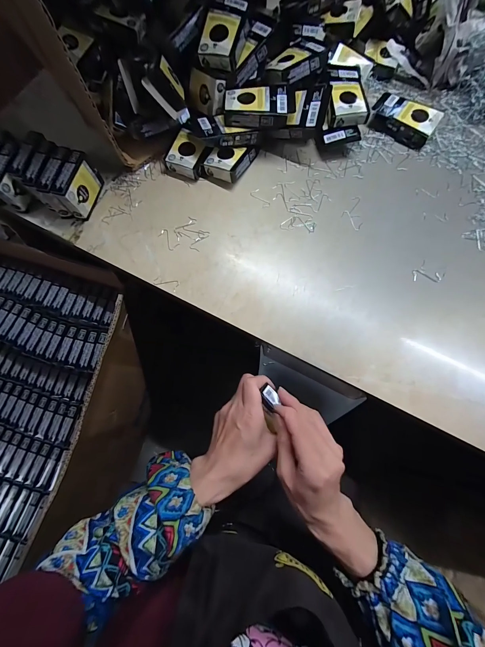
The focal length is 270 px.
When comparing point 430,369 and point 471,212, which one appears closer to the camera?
point 430,369

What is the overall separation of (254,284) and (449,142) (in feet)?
1.296

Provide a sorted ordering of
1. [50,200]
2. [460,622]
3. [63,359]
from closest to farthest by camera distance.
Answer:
[460,622] < [50,200] < [63,359]

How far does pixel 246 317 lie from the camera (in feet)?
1.171

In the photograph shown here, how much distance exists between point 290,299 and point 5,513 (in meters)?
0.606

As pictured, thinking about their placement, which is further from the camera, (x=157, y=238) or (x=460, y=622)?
(x=157, y=238)

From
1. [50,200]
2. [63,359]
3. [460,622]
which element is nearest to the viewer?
[460,622]

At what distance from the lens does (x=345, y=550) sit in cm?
26.7

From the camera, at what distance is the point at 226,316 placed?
14.12 inches

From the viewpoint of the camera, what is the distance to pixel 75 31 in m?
0.383

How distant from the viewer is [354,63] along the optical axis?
0.413 m

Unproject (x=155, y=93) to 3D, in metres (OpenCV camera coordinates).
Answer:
(-0.117, -0.308, 0.358)

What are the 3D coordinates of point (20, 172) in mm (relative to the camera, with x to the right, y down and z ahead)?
(-294, -200, 353)

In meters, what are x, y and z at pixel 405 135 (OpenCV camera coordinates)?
(0.255, -0.293, 0.416)

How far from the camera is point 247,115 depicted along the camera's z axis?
0.373 metres

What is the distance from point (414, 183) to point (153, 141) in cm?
40.8

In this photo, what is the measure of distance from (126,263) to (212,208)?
15.1cm

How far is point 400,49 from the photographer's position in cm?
43.9

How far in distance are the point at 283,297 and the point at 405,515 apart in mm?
808

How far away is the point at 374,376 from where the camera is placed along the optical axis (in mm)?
334

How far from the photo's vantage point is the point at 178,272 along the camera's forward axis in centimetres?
37.8

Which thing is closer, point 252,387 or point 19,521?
point 252,387

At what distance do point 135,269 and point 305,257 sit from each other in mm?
243
